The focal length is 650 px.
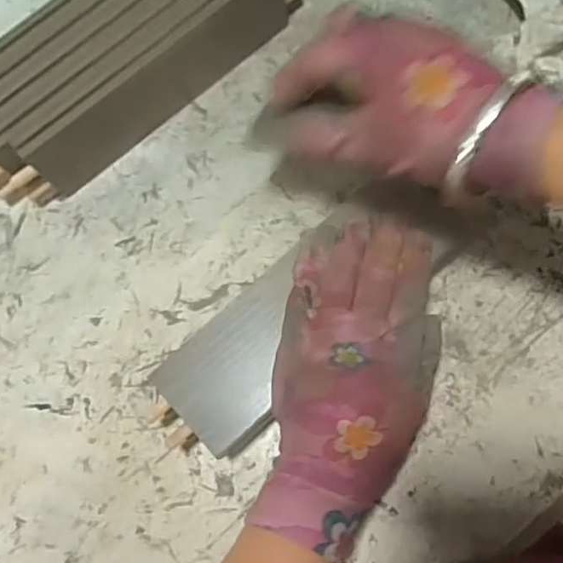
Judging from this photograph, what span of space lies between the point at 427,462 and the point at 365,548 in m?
0.067

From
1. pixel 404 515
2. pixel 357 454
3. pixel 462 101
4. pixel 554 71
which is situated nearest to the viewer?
pixel 462 101

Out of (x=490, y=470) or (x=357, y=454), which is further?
(x=490, y=470)

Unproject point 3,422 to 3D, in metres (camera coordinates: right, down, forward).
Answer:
(-0.183, 0.096, 0.440)

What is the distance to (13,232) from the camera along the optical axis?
47.3 cm

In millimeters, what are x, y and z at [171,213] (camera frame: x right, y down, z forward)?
(-75, -46, 464)

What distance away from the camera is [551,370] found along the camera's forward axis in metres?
0.410

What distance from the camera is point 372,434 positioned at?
0.336 meters

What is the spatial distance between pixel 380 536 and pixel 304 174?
9.77 inches

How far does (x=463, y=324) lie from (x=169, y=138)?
246 mm

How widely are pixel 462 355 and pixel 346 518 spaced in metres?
0.146

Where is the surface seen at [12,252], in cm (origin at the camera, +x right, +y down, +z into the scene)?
(-18.6, -1.8, 47.0)

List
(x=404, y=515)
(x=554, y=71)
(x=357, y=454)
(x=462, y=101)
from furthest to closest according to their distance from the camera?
(x=554, y=71) → (x=404, y=515) → (x=357, y=454) → (x=462, y=101)

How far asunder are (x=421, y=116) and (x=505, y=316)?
19.0 centimetres

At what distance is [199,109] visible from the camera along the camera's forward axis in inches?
18.91

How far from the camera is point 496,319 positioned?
422 millimetres

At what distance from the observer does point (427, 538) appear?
1.290ft

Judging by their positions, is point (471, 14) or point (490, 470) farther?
point (471, 14)

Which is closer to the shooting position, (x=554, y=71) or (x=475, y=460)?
(x=475, y=460)

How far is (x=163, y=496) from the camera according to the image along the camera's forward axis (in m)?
0.416

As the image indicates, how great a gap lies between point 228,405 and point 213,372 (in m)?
0.022

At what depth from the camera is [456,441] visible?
0.405 meters

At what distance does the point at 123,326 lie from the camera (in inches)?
17.60
